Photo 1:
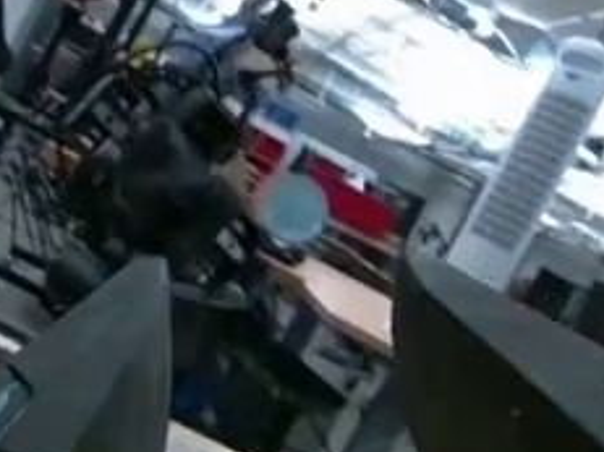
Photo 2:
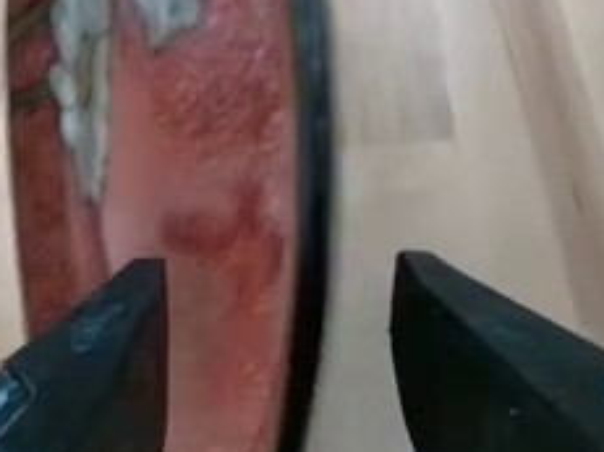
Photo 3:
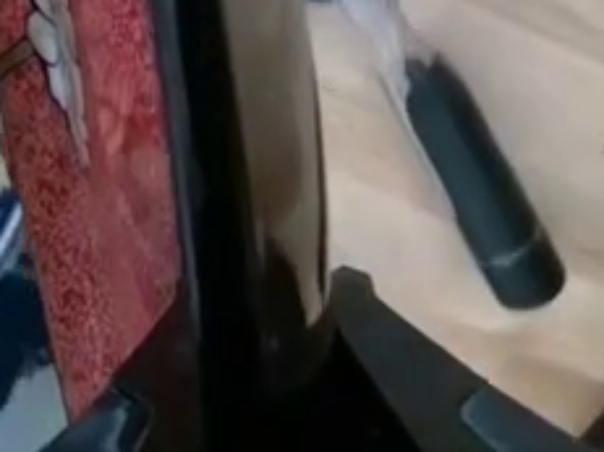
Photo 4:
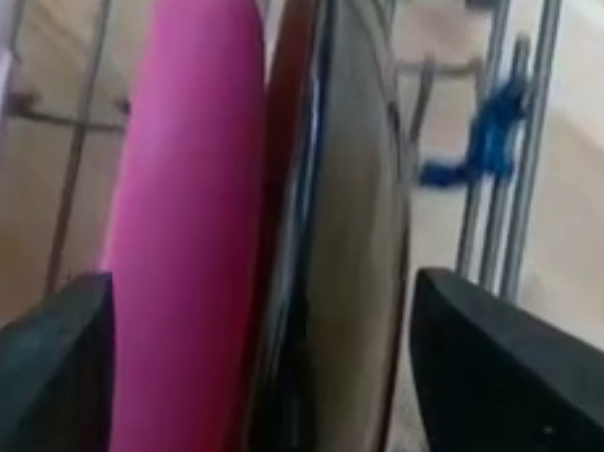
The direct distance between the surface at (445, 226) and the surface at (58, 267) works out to 16 centimeters.
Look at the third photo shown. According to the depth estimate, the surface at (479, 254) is 36 centimeters from the camera.
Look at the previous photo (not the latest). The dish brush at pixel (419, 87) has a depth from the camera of 34 centimeters.
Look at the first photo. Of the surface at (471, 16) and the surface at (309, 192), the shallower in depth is the surface at (309, 192).
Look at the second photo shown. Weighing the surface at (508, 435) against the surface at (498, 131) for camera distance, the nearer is the surface at (508, 435).
